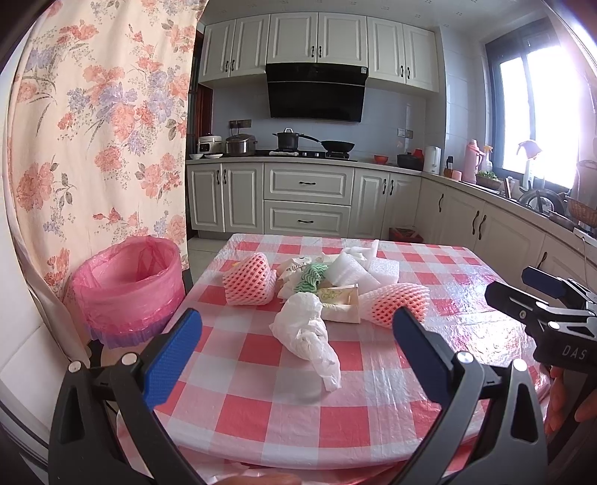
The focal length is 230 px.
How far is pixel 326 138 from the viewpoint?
2118 mm

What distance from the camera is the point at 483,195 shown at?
0.852m

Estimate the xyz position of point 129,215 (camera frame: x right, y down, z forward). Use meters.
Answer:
(-0.476, -0.086, 0.523)

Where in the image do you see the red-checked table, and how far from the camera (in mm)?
(299,418), 207 mm

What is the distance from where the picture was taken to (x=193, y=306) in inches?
14.92

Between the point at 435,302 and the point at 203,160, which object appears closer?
the point at 435,302

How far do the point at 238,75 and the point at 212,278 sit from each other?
2.109 meters

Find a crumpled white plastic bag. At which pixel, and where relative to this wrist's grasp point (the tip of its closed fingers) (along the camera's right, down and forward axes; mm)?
(308,336), offset (14, 79, 143)

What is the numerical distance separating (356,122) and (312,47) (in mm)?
886

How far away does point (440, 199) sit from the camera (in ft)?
4.441

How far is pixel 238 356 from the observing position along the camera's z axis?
0.289 m

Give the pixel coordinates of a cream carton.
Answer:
(341, 302)

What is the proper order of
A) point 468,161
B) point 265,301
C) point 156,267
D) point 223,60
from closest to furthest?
point 265,301 → point 156,267 → point 468,161 → point 223,60

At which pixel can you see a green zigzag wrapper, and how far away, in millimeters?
[312, 278], 355 millimeters

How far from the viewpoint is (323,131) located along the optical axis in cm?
209.9

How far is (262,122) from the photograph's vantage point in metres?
2.147

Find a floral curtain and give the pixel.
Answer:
(97,131)

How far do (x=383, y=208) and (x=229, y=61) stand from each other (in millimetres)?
2012

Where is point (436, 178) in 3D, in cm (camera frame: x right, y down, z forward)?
(101.1, -48.4, 140.0)

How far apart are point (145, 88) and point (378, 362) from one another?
0.888 m

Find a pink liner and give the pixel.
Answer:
[129,284]

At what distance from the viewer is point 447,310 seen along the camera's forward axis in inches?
14.67

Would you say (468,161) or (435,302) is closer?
(435,302)
